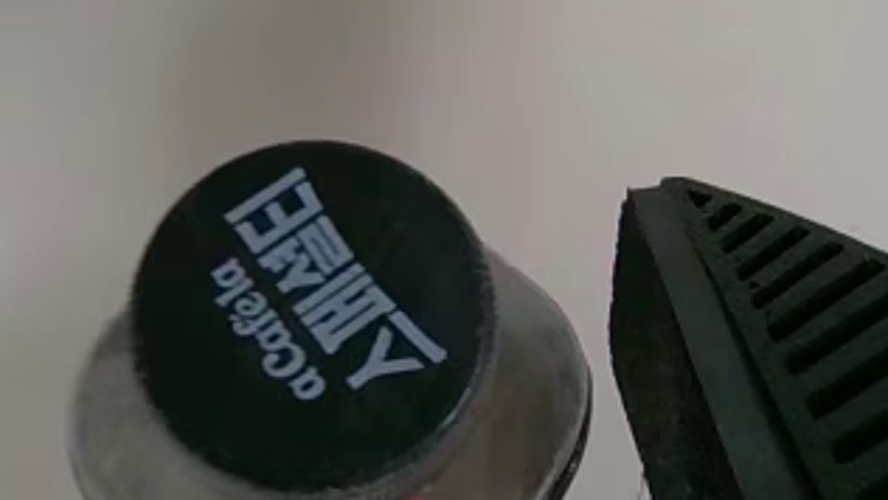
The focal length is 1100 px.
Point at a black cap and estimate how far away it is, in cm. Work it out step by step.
Pixel: (316, 287)
Edges: (313, 144), (313, 492)
Apparent size = 492 - 144 = 348 px
Actual size ≈ 3.6 cm
Depth = focal length * actual size / apparent size = 1100 * 3.6 / 348 = 11.4 cm
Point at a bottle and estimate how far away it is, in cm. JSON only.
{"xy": [327, 419], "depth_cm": 10.7}
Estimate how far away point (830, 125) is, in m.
0.299
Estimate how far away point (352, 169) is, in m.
0.118
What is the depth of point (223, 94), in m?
0.304
